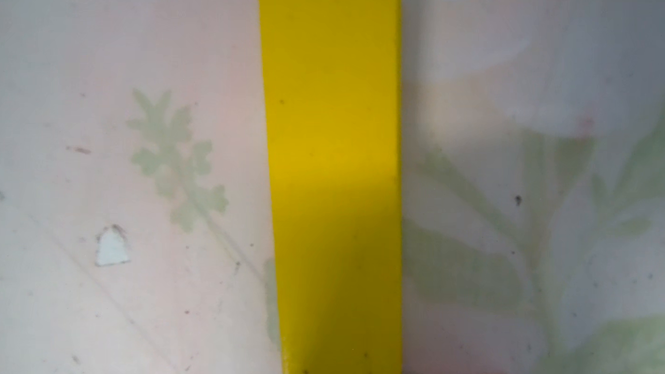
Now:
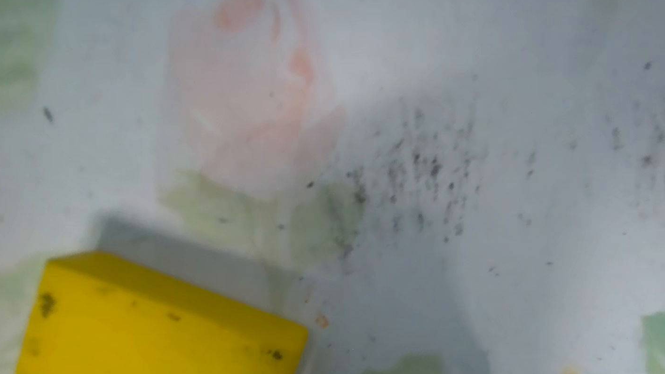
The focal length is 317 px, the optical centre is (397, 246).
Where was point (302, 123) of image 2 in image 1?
out of view
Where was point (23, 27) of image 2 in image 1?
out of view
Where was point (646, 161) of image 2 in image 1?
out of view
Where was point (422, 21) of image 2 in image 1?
out of view
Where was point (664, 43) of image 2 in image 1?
out of view
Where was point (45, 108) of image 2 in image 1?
out of view
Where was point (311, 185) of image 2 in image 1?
out of view
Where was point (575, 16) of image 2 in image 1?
out of view
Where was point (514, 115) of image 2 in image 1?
out of view
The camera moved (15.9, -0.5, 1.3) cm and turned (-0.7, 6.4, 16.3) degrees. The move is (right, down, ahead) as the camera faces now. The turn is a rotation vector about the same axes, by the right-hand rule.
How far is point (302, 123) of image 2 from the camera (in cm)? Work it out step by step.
Same point in image 1: out of view, so can't triangulate
Depth by eye ≈ 8.7 cm
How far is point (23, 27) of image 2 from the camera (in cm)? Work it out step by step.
Same point in image 1: out of view, so can't triangulate
Depth by eye ≈ 7.5 cm
